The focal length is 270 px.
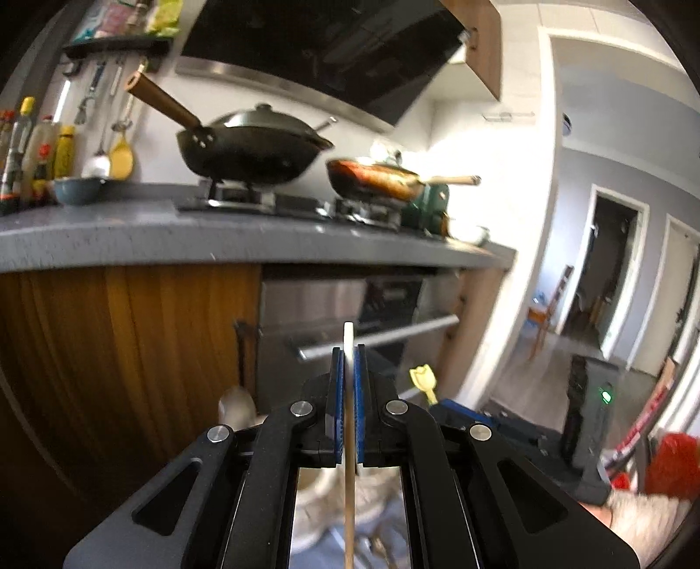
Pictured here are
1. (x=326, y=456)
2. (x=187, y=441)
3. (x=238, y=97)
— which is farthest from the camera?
(x=238, y=97)

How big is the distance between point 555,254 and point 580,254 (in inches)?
14.69

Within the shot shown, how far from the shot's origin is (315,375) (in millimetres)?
506

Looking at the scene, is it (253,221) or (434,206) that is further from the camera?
(434,206)

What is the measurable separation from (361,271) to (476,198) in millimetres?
898

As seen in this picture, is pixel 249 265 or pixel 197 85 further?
pixel 197 85

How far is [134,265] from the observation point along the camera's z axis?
0.796ft

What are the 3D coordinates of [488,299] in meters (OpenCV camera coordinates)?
(0.562, 0.040, 0.992)

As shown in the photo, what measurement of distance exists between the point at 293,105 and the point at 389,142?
50.1 centimetres

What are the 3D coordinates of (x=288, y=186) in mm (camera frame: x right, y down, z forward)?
(-226, -374, 915)

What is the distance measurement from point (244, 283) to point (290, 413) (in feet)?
1.01

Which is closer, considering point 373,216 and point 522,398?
point 373,216

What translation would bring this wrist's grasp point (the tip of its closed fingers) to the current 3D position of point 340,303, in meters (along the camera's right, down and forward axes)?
(-0.017, -0.010, 0.349)

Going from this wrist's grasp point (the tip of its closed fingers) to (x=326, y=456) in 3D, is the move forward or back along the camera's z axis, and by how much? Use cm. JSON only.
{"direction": "back", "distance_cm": 6.7}

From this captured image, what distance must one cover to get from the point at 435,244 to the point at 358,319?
247 millimetres

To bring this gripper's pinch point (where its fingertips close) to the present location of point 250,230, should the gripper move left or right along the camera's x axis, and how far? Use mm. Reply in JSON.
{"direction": "left", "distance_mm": 118}

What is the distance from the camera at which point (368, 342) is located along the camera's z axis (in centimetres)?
49.7

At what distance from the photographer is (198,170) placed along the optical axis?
0.46m

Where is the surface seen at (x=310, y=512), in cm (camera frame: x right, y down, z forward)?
(-3.1, 17.5, 15.6)

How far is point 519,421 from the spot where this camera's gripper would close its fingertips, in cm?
21.4

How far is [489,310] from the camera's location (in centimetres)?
104.1

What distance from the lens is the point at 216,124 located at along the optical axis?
15.39 inches

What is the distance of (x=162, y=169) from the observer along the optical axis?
0.61m

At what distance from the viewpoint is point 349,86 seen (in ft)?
2.54

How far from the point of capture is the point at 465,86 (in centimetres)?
90.8

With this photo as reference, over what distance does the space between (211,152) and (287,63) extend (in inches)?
19.77

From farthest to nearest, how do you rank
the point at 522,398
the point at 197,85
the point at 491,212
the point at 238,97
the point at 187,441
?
the point at 522,398 > the point at 491,212 > the point at 238,97 > the point at 197,85 > the point at 187,441
